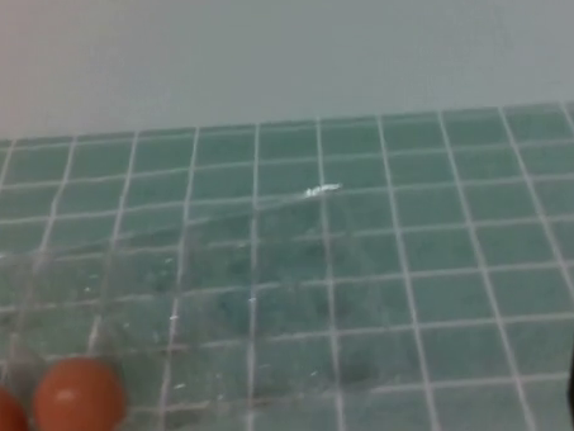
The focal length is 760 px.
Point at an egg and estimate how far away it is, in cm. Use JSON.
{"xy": [80, 396], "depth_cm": 36.7}
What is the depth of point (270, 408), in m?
0.413
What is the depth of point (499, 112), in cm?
60.1
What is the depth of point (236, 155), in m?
0.569
